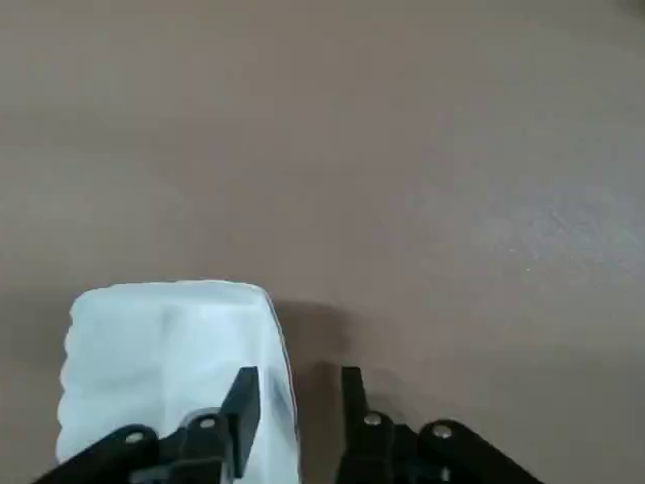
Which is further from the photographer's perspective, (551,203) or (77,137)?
(77,137)

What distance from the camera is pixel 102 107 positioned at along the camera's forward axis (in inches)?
8.03

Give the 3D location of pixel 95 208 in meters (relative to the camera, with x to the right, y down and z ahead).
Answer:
(-0.113, -0.017, 0.198)

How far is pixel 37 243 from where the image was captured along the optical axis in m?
0.200

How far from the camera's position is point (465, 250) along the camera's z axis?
0.175m

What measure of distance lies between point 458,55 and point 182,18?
0.140 m

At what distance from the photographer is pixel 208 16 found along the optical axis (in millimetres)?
202

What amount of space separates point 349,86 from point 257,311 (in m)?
0.113

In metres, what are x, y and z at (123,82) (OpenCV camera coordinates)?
(-0.102, -0.082, 0.204)

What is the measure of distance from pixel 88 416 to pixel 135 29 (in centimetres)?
19.0

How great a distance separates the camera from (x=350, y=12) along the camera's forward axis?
19.4 cm

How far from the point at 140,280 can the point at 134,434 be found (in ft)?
0.332

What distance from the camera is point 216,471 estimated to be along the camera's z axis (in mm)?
83

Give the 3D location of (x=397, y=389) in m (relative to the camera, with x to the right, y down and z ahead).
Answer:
(0.033, 0.064, 0.172)

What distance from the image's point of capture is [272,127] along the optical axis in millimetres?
192

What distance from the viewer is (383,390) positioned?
17.3cm

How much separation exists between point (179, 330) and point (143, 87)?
4.92 inches

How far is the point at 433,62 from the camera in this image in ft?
0.611

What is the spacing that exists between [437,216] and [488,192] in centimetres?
2.5

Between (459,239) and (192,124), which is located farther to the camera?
(192,124)
